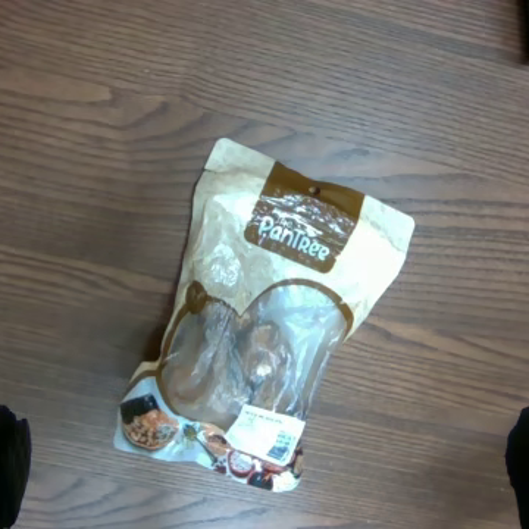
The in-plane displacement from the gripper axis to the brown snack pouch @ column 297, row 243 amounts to 3.2 centimeters to the right and 6.0 centimeters down.
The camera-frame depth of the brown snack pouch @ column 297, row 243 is 33.3 centimeters.
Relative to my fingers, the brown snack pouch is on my right.
